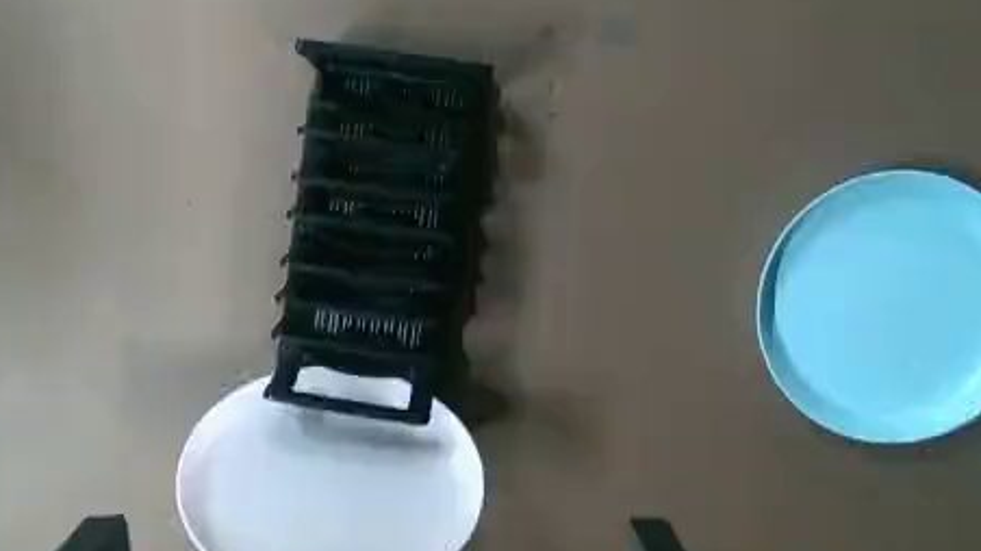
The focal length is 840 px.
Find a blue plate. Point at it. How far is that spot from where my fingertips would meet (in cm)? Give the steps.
Where the fingertips would meet: pixel (384, 525), depth ≈ 15.6 cm
Blue plate: pixel (897, 302), depth ≈ 56.9 cm
Forward = object depth − fingertip depth = 56.9 − 15.6 = 41.3 cm
Right of the fingertips ≈ 32.7 cm
Down from the fingertips ≈ -0.6 cm
Straight-line distance = √(forward² + right² + down²) = √(41.3² + 32.7² + (-0.6)²) = 52.7 cm
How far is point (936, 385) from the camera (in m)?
0.571
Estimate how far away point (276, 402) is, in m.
0.556
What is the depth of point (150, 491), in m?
0.615
